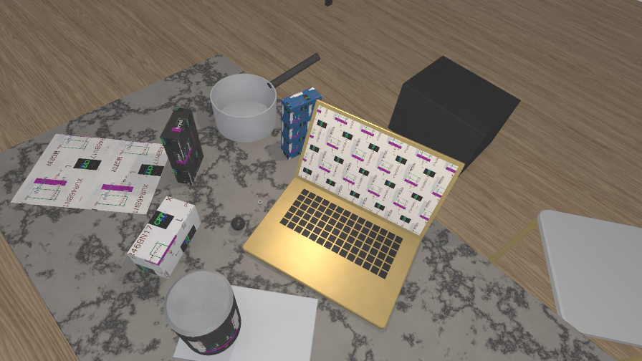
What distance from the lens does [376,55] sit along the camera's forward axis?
258.0 centimetres

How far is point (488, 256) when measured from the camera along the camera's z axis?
1710mm

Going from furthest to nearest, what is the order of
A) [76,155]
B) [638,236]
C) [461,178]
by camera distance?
[461,178] > [638,236] > [76,155]

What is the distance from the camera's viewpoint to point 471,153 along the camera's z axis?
1.827m

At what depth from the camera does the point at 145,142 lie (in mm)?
935

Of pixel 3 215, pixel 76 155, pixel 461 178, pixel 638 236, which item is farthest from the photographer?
pixel 461 178

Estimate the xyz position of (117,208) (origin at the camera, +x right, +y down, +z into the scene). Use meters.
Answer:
(-0.461, 0.064, 0.816)

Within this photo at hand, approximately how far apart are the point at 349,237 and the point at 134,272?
45.6 centimetres

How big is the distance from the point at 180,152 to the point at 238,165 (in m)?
0.172

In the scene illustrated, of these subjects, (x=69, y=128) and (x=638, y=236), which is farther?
(x=638, y=236)

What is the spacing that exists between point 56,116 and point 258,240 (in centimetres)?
182.7

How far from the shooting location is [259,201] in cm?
86.1

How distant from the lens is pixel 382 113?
7.307 feet

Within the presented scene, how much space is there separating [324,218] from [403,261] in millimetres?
198

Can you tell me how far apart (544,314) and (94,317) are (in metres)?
0.908

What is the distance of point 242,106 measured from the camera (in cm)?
104.1

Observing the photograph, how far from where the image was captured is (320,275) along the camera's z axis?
0.757 metres

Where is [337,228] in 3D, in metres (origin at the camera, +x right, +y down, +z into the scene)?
(0.039, 0.109, 0.826)

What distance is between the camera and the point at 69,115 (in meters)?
1.981

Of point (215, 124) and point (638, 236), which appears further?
point (638, 236)

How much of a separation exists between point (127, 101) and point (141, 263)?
1.749 feet

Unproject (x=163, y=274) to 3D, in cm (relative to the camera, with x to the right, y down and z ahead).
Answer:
(-31.3, 18.8, 71.7)
